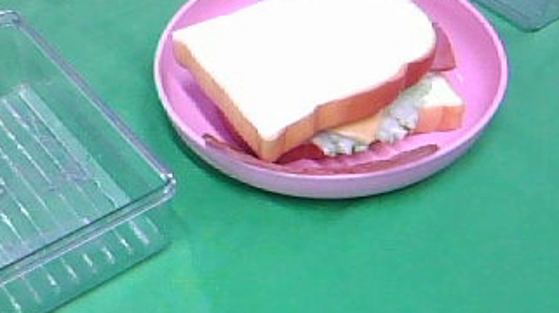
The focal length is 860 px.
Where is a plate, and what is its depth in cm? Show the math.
Location: (377, 171)
Opposite edges: (155, 77), (507, 77)
Span in pixels = 507 - 155 = 352 px
Physical span ≈ 20.6 cm
Depth = focal length × physical span / span in pixels = 860 × 20.6 / 352 = 50.3 cm
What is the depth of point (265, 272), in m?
0.453
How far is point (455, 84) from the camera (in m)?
0.518
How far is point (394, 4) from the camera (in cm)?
51.7
